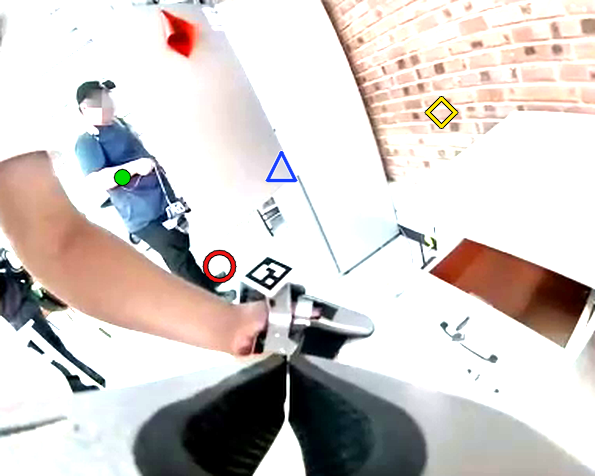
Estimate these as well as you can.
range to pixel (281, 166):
103.2 cm
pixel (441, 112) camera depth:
84.1 cm
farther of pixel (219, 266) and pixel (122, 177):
pixel (219, 266)
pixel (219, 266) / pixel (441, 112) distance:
212.3 cm
